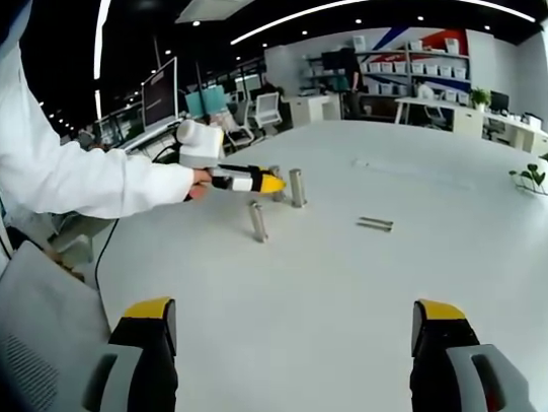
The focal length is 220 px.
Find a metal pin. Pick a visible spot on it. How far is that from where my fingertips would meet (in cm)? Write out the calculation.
Where the fingertips would meet: pixel (290, 306), depth ≈ 12.5 cm
Metal pin: pixel (296, 173), depth ≈ 33.9 cm
Ahead = object depth − fingertip depth = 33.9 − 12.5 = 21.4 cm
Right of the fingertips ≈ 1.5 cm
Down from the fingertips ≈ -11.7 cm
Straight-line distance = √(ahead² + right² + down²) = √(21.4² + 1.5² + (-11.7)²) = 24.4 cm
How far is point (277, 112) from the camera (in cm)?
364.0
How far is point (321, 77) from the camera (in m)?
4.898
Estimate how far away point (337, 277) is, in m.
0.229
